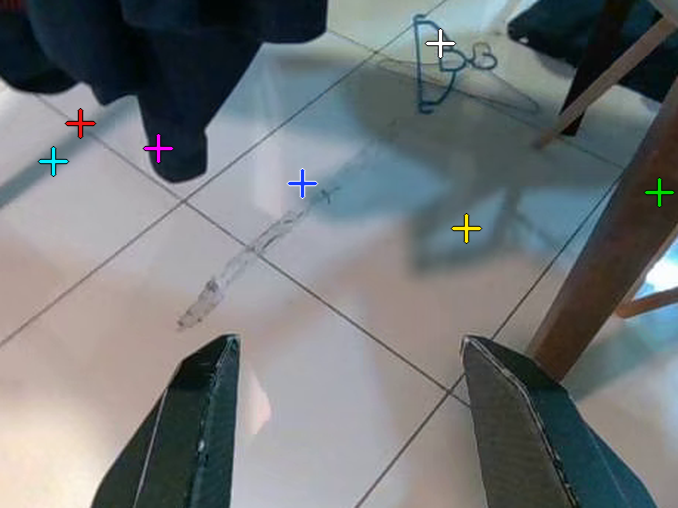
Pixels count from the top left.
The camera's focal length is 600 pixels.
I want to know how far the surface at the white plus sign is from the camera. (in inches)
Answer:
approx. 49.0 in
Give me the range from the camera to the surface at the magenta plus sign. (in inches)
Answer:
approx. 17.9 in
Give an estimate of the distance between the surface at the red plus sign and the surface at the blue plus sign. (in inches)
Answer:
approx. 18.7 in
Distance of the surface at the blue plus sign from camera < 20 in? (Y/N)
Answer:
N
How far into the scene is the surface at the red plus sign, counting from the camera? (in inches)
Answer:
approx. 45.2 in
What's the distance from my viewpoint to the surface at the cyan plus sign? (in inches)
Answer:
approx. 42.9 in
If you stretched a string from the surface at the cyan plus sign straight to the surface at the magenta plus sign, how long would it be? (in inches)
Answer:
approx. 29.6 in
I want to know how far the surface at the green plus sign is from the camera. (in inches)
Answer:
approx. 16.6 in
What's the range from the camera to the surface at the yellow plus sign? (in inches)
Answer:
approx. 37.8 in
